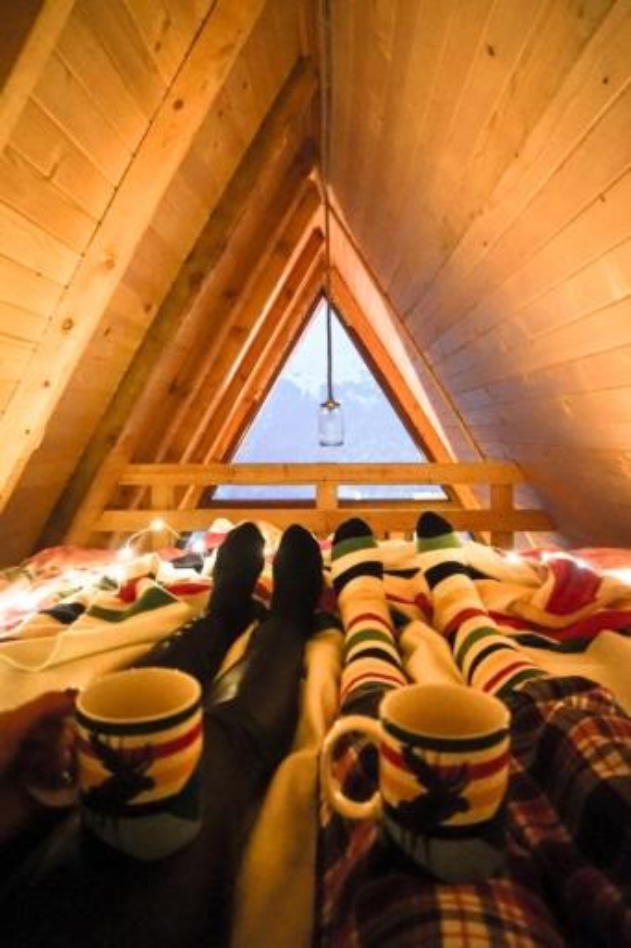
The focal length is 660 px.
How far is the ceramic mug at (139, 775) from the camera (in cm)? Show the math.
Endpoints: (144, 666), (144, 861)
True span ≈ 13.7 cm
Span in the image = 861 - 666 = 195 px
Depth = focal length * true span / span in the image = 660 * 13.7 / 195 = 46.4 cm
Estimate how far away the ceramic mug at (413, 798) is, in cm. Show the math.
Endpoints: (440, 683), (440, 880)
True span ≈ 13.3 cm
Span in the image = 880 - 683 = 197 px
Depth = focal length * true span / span in the image = 660 * 13.3 / 197 = 44.6 cm
